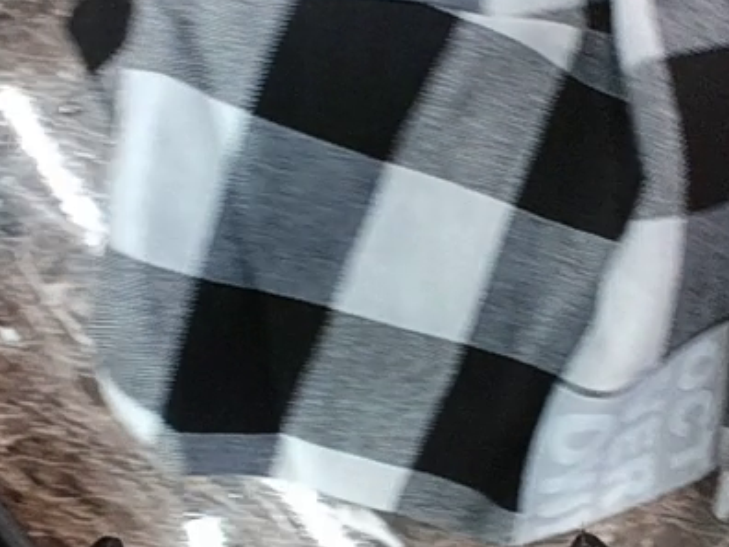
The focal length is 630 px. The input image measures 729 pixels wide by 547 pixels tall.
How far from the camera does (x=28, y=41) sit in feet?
0.51

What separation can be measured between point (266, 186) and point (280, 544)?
102mm

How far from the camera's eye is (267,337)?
0.15 m

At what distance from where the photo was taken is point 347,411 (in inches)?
6.10

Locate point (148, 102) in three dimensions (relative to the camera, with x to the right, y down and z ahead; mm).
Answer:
(-47, -37, 129)

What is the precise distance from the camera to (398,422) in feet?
0.51

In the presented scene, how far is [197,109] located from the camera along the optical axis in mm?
131

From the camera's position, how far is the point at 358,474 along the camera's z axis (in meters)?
0.16

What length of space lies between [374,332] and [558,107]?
70mm

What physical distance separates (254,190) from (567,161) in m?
0.07

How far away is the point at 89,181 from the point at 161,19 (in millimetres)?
54

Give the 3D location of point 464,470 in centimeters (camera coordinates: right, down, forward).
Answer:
(2.6, 5.1, 15.8)

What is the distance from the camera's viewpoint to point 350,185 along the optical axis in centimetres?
14.2

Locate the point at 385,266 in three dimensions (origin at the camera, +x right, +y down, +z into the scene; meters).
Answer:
(0.005, -0.002, 0.147)

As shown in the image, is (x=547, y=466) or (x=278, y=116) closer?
(x=278, y=116)

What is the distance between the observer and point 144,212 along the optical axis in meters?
0.13

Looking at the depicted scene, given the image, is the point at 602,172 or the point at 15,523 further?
the point at 15,523

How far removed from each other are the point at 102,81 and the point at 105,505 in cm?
12.2

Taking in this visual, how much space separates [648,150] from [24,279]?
16.7 cm

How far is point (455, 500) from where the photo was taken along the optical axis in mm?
160

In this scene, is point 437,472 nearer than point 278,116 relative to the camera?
No
